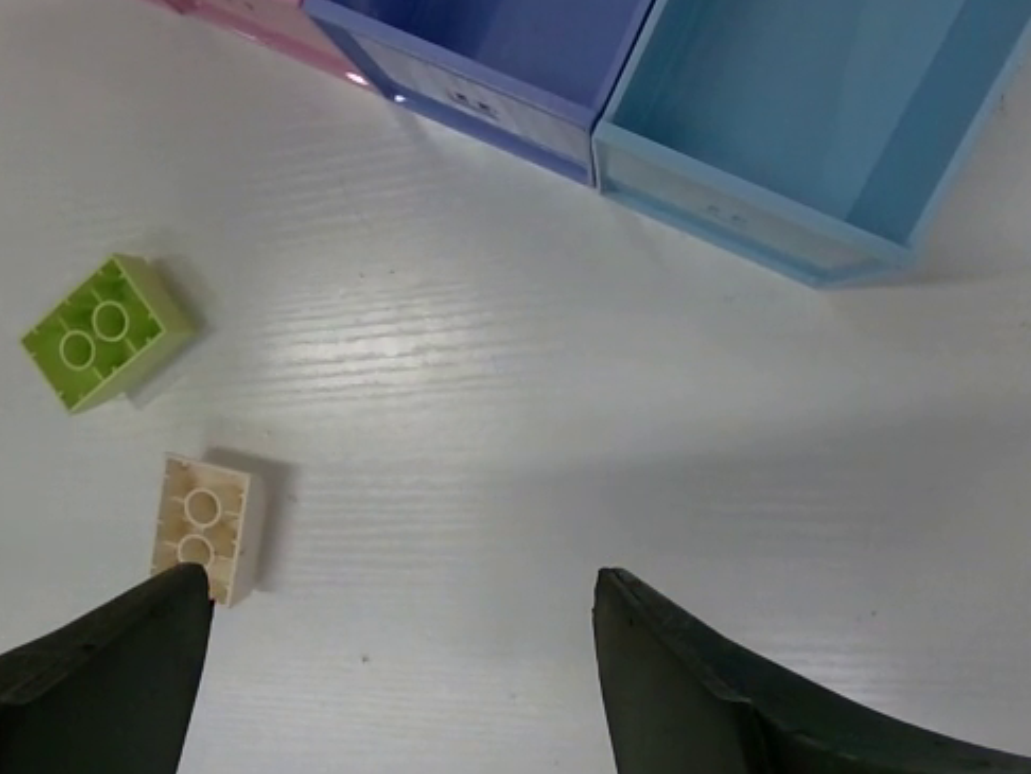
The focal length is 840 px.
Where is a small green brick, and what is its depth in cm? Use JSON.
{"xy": [121, 325], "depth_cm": 28.1}
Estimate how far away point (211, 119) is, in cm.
27.6
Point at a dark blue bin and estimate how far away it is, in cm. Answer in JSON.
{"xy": [457, 60], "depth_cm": 18.6}
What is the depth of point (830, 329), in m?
0.248
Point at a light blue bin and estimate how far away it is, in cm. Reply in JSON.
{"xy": [790, 119], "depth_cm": 23.8}
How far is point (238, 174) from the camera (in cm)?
27.7
